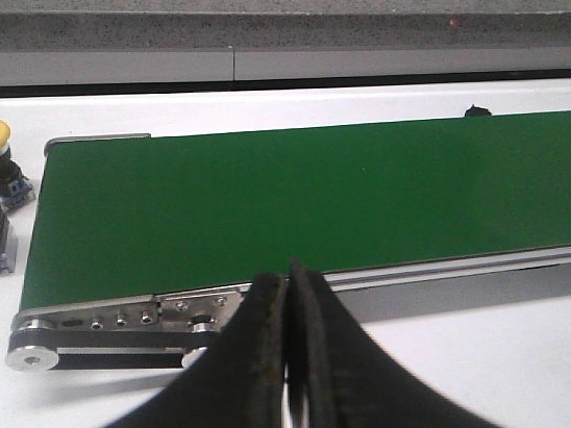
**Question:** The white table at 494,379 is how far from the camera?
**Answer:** It's roughly 366 mm from the lens.

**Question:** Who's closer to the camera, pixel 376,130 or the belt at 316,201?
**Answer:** The belt at 316,201.

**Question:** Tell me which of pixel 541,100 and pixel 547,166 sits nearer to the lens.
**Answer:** pixel 547,166

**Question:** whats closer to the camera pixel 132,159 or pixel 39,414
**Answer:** Pixel 39,414 is closer to the camera.

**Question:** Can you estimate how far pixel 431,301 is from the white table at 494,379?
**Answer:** About 69 mm.

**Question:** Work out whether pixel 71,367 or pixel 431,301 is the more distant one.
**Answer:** Probably pixel 431,301.

